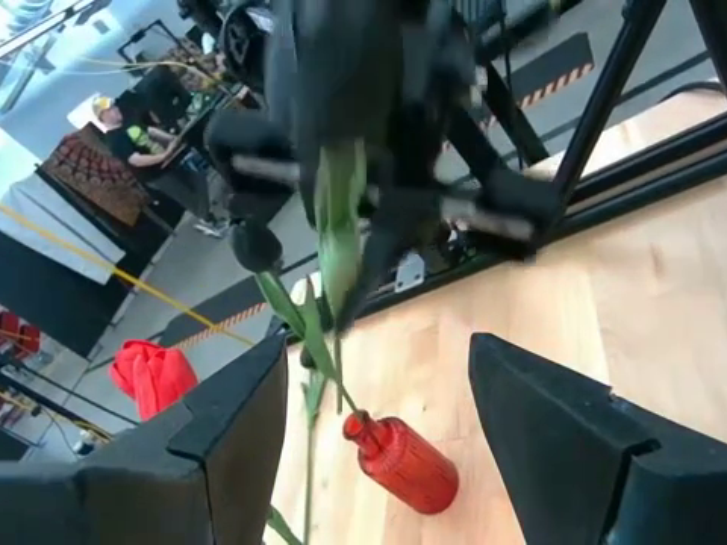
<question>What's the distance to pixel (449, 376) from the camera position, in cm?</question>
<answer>roughly 58 cm</answer>
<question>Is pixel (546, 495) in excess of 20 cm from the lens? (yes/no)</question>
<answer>no</answer>
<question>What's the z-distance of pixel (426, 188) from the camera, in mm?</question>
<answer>roughly 256 mm</answer>
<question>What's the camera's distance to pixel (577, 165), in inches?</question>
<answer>roughly 21 in</answer>
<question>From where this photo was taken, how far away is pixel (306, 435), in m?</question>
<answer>roughly 0.68 m</answer>
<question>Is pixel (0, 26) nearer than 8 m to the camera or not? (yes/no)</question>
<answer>yes</answer>
